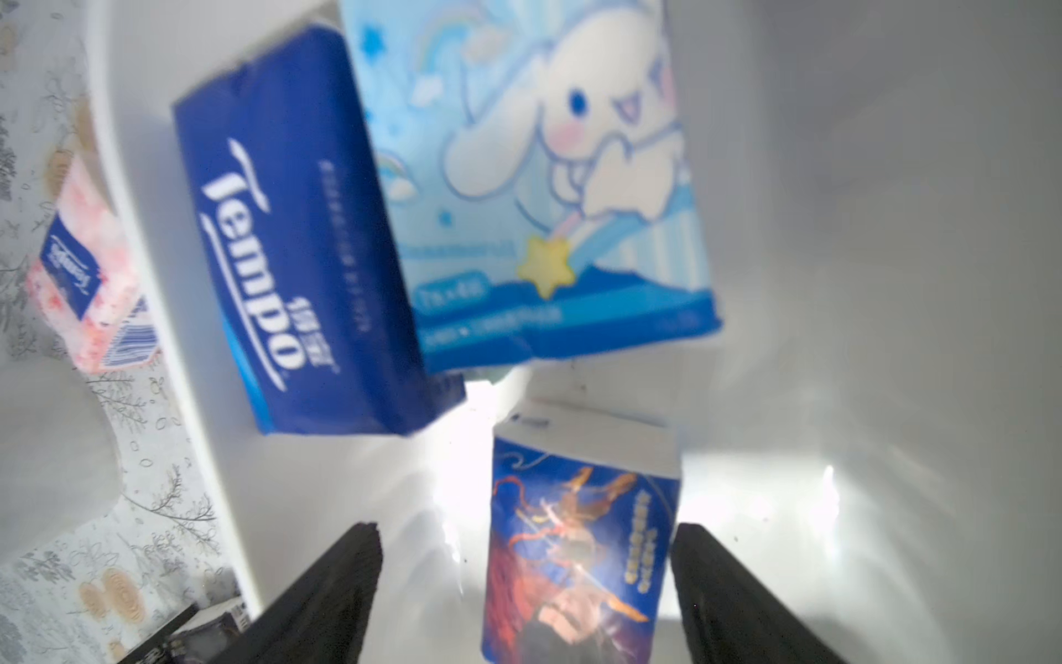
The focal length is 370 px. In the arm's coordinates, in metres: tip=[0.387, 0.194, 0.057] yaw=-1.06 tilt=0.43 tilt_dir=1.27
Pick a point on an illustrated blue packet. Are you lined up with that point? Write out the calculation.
Illustrated blue packet: pixel (574, 547)
Where the gripper would land: (533, 531)
Error right in the image ≈ 0.012 m
Error up in the image ≈ -0.002 m
Image right, in the arm's axes = (cos(yaw), sin(yaw)) = (cos(-1.06), sin(-1.06)) = (0.489, -0.872)
Image up, in the arm's axes = (-sin(yaw), cos(yaw)) = (0.872, 0.489)
Move = error right × image right + error up × image up = 0.012 × (0.489, -0.872) + (-0.002) × (0.872, 0.489) = (0.004, -0.011) m
Target = tip + move = (0.387, 0.194) + (0.004, -0.011) = (0.391, 0.183) m
Distance to move = √(0.004² + (-0.011)²) = 0.012 m
Lined up (within 0.02 m)? 0.012 < 0.02, so yes
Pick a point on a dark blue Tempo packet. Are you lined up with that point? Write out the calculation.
Dark blue Tempo packet: pixel (304, 241)
Where the gripper would land: (533, 531)
Error right in the image ≈ -0.036 m
Error up in the image ≈ 0.068 m
Image right, in the arm's axes = (cos(yaw), sin(yaw)) = (cos(-1.06), sin(-1.06)) = (0.489, -0.872)
Image up, in the arm's axes = (-sin(yaw), cos(yaw)) = (0.872, 0.489)
Move = error right × image right + error up × image up = -0.036 × (0.489, -0.872) + 0.068 × (0.872, 0.489) = (0.042, 0.065) m
Target = tip + move = (0.387, 0.194) + (0.042, 0.065) = (0.429, 0.259) m
Distance to move = √(0.042² + 0.065²) = 0.077 m
Lined up (within 0.02 m)? 0.077 ≥ 0.02, so no
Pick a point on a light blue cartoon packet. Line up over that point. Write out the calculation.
Light blue cartoon packet: pixel (547, 188)
Where the gripper would land: (533, 531)
Error right in the image ≈ 0.010 m
Error up in the image ≈ 0.076 m
Image right, in the arm's axes = (cos(yaw), sin(yaw)) = (cos(-1.06), sin(-1.06)) = (0.489, -0.872)
Image up, in the arm's axes = (-sin(yaw), cos(yaw)) = (0.872, 0.489)
Move = error right × image right + error up × image up = 0.010 × (0.489, -0.872) + 0.076 × (0.872, 0.489) = (0.071, 0.028) m
Target = tip + move = (0.387, 0.194) + (0.071, 0.028) = (0.458, 0.222) m
Distance to move = √(0.071² + 0.028²) = 0.076 m
Already lined up (within 0.02 m)? 0.076 ≥ 0.02, so no
